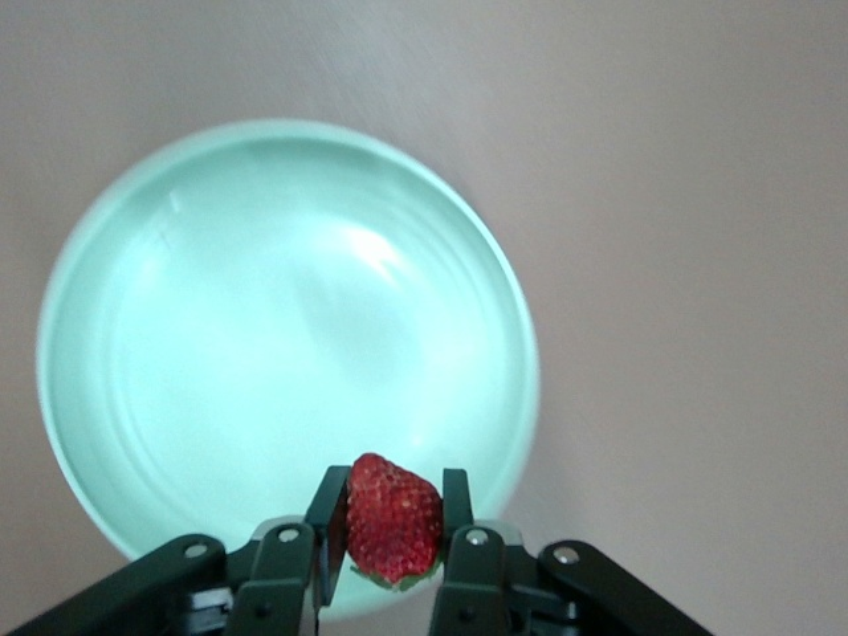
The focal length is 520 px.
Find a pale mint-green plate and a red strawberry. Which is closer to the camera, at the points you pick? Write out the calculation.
Pale mint-green plate: pixel (285, 359), depth ~ 22.5 cm
Red strawberry: pixel (392, 521), depth ~ 13.0 cm
Depths: 13.0 < 22.5
Closer to the camera: red strawberry
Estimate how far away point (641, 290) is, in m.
0.231
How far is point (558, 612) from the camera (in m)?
0.104
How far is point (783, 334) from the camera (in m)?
0.234
